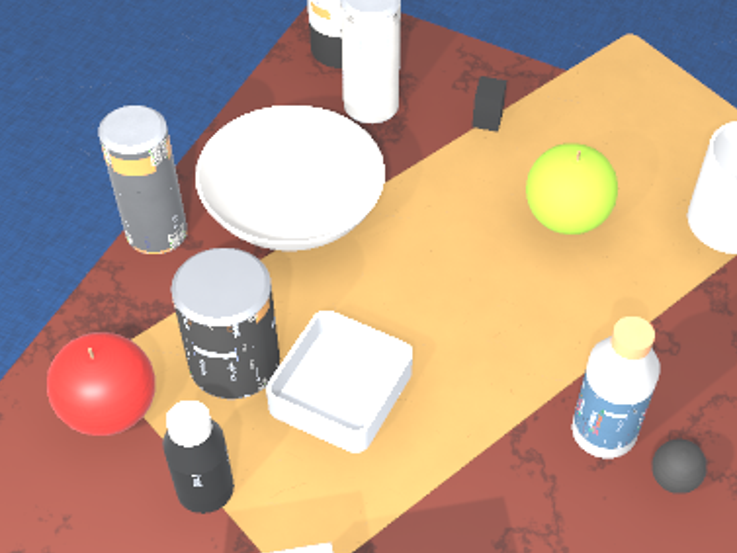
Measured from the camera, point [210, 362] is 94.0 cm away.
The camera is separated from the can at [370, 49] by 109.8 cm.
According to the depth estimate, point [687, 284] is 105.4 cm from the camera.
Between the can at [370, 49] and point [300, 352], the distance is 29.2 cm.
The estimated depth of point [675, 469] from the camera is 89.9 cm.
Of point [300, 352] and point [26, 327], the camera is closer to point [300, 352].
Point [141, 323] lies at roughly 103.2 cm from the camera.
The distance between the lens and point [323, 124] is 111.9 cm.
